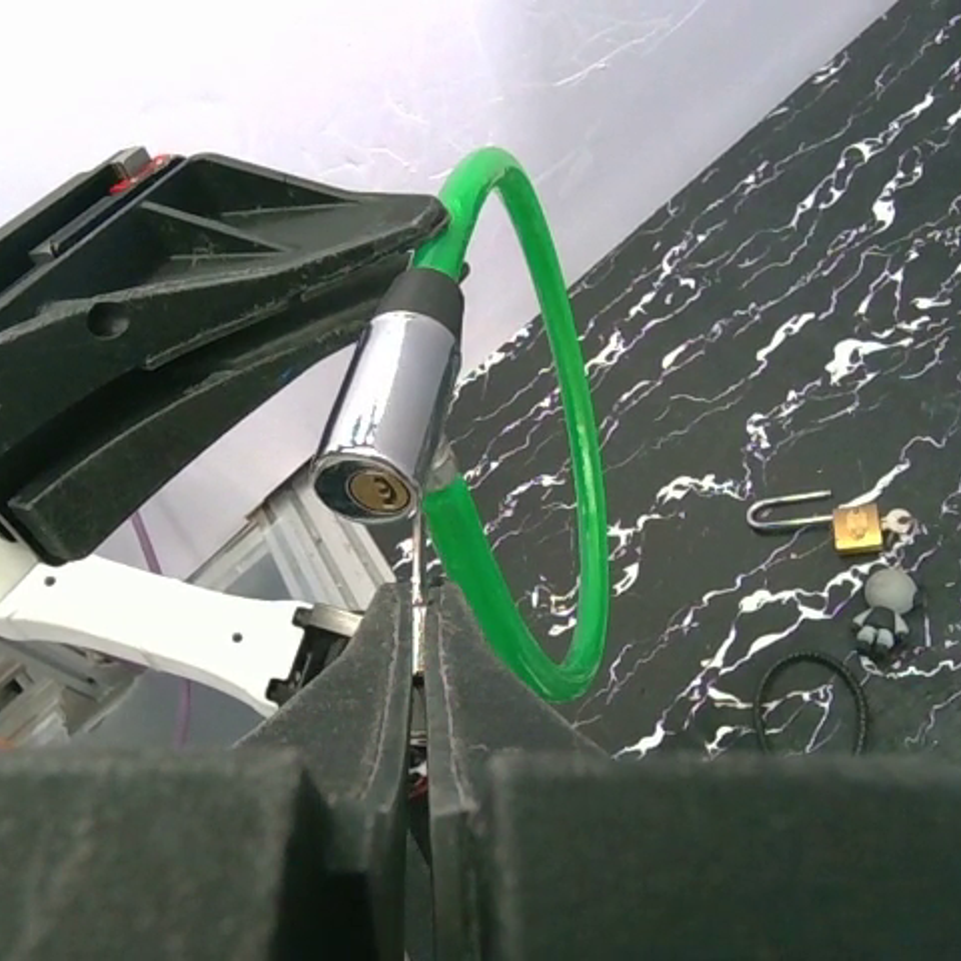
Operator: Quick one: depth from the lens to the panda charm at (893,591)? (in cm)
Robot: Around 48.9 cm.
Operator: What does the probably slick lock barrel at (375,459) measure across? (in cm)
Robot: About 2.0 cm across.
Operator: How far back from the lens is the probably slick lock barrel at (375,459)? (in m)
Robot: 0.153 m or so.
